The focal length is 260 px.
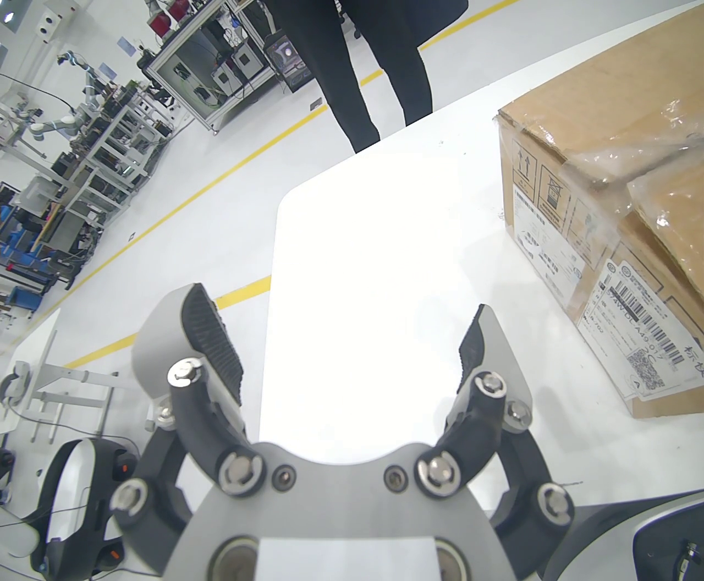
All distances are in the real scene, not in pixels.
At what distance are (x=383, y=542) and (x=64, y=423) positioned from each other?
3258mm

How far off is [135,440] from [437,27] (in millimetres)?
2501

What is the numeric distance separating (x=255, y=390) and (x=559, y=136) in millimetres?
1286

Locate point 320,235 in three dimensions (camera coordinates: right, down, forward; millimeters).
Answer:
(-40, -106, 496)

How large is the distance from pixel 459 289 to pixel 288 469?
316mm

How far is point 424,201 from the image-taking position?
41.0cm

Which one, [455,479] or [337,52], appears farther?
[337,52]

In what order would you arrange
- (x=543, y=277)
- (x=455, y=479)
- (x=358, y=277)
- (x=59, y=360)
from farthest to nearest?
(x=59, y=360)
(x=358, y=277)
(x=543, y=277)
(x=455, y=479)

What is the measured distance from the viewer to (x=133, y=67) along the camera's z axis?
417.2 centimetres

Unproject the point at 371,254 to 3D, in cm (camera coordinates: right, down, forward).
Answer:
(4.8, -6.0, 41.9)

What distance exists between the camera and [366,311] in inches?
15.08

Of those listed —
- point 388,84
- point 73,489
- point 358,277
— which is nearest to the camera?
point 358,277

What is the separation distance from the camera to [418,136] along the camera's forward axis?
46.8cm

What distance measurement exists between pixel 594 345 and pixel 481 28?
6.946 ft

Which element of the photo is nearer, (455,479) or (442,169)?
(455,479)

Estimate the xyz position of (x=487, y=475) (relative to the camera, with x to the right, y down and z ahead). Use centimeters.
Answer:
(14.1, 17.7, 24.4)

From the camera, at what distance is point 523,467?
6.8 centimetres

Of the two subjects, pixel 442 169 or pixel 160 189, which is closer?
pixel 442 169

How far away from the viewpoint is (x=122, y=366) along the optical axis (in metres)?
1.90

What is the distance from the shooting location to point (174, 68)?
2.42m

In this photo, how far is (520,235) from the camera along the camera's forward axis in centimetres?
28.7

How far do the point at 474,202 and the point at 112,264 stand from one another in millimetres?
3882

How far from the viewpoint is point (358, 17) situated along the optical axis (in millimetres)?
791
